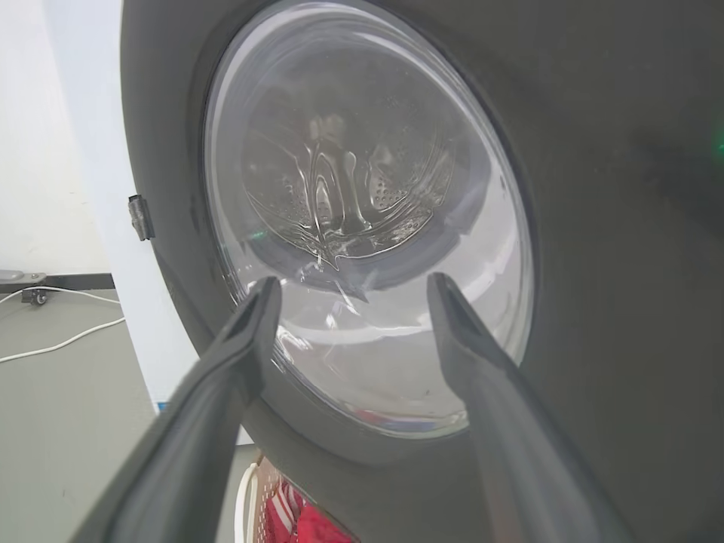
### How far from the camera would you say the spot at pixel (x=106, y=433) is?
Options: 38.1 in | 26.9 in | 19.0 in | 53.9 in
26.9 in

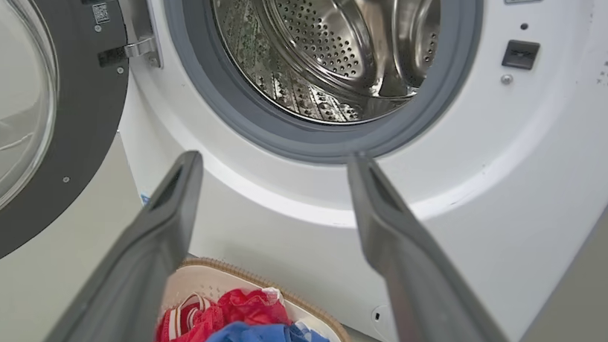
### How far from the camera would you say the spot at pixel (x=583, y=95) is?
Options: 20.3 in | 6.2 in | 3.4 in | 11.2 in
11.2 in

